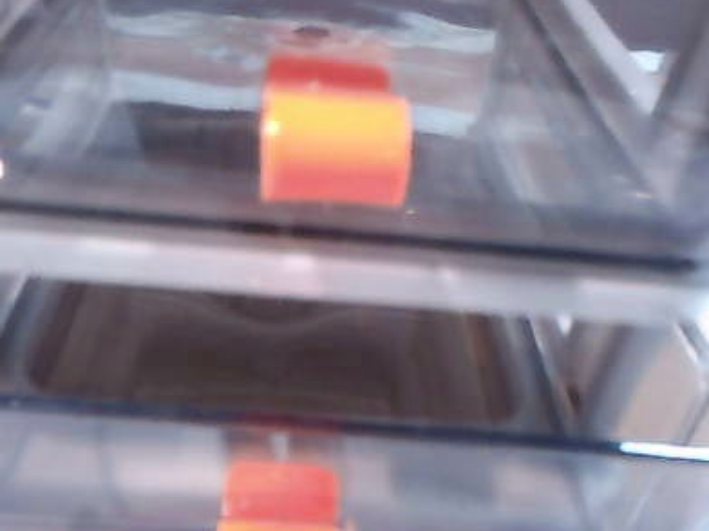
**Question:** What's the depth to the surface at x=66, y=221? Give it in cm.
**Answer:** Its depth is about 10.3 cm.

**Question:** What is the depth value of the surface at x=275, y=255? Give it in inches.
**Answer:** I'd say 4.2 in.

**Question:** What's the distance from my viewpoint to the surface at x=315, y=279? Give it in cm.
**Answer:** Approximately 10.8 cm.

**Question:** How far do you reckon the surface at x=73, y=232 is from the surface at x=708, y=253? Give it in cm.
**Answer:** It's about 8.5 cm.

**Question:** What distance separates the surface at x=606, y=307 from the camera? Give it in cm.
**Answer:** Depth: 11.5 cm.

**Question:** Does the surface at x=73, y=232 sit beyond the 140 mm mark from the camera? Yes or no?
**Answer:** No

